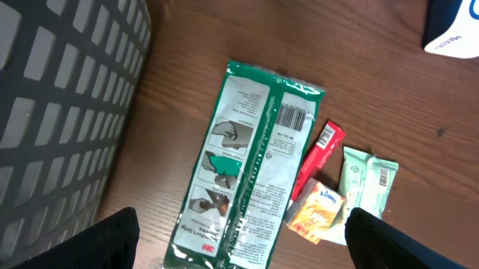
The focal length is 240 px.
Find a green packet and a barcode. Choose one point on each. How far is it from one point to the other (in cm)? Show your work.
Green packet: at (225, 234), depth ≈ 31.9 cm
Barcode: at (292, 116), depth ≈ 32.8 cm
Offset across the image ≈ 18.0 cm
Depth offset = 32.8 − 31.9 = 0.9 cm
Total distance = √(offset across the image² + depth offset²) = √(18.0² + 0.9²) = 18.0 cm
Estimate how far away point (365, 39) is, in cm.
35.8
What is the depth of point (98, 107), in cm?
20.1
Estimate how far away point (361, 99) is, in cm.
35.7
